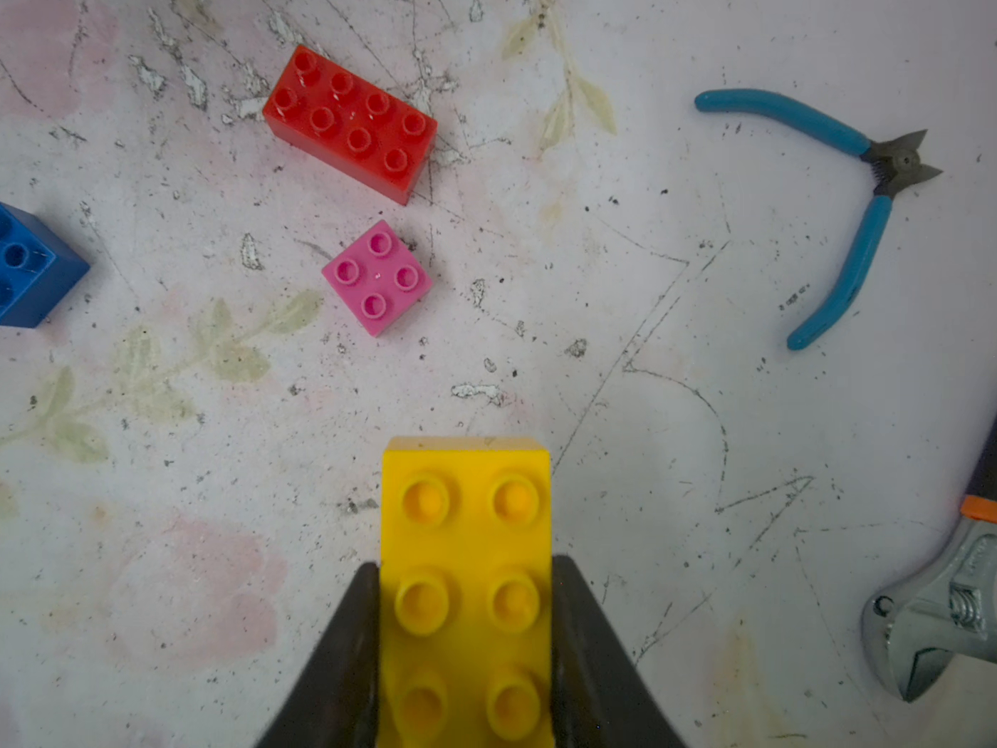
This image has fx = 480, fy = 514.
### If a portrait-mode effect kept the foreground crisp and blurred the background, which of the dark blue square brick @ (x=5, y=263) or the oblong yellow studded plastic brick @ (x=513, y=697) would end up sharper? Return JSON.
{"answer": "the oblong yellow studded plastic brick"}

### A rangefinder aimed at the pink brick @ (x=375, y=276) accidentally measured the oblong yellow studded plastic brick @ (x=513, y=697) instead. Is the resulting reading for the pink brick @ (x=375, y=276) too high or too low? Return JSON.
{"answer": "too low"}

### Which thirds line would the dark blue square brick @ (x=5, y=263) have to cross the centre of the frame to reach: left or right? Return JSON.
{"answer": "right"}

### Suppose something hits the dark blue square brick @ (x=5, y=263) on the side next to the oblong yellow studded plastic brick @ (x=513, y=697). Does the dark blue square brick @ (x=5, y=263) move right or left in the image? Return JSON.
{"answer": "left"}

